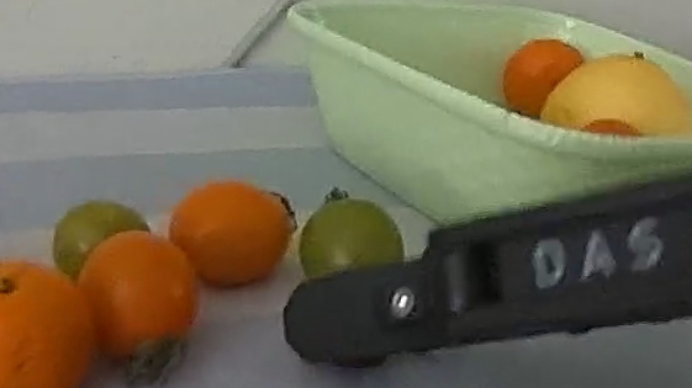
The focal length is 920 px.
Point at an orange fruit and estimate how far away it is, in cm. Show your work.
Location: (233, 230)
Opposite edges: (174, 212), (283, 256)
Span in the image = sqrt((283 - 174)**2 + (256 - 212)**2) = 118 px
Real span ~ 3.3 cm
Depth = focal length * real span / span in the image = 920 * 3.3 / 118 = 25.7 cm
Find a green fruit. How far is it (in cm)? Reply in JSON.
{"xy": [96, 219], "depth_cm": 23.9}
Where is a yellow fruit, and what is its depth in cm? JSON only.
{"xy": [624, 91], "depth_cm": 29.7}
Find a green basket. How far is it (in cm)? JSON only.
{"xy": [405, 80], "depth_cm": 28.1}
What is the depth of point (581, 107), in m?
0.30
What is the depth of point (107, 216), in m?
0.24
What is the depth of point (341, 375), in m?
0.23
